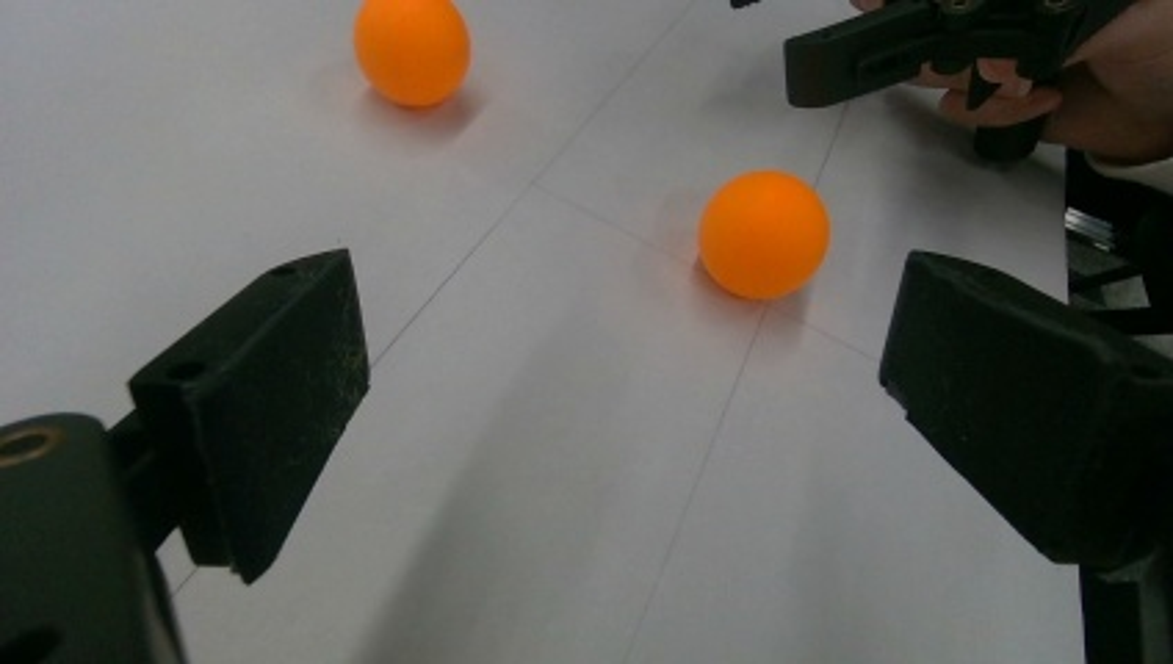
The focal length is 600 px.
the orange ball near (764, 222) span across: 1.5 inches
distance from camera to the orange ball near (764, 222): 6.9 inches
